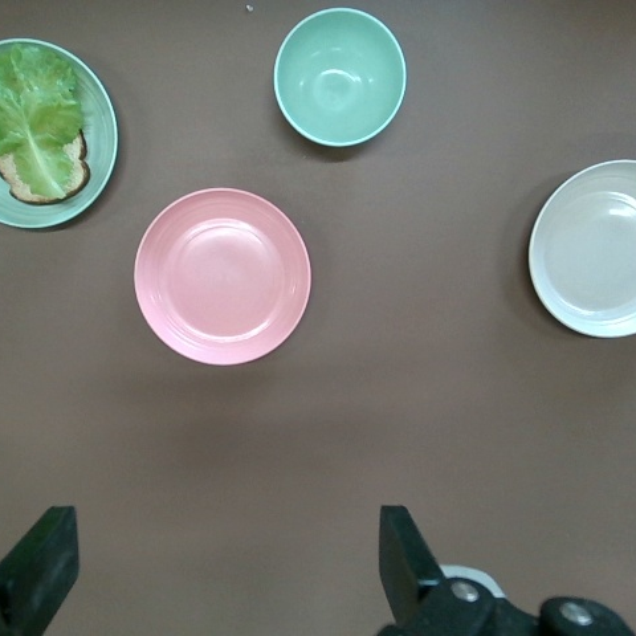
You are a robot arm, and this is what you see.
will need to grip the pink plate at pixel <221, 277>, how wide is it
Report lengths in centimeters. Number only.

20

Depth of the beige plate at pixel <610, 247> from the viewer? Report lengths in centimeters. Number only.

58

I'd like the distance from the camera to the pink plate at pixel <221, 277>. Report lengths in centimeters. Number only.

60

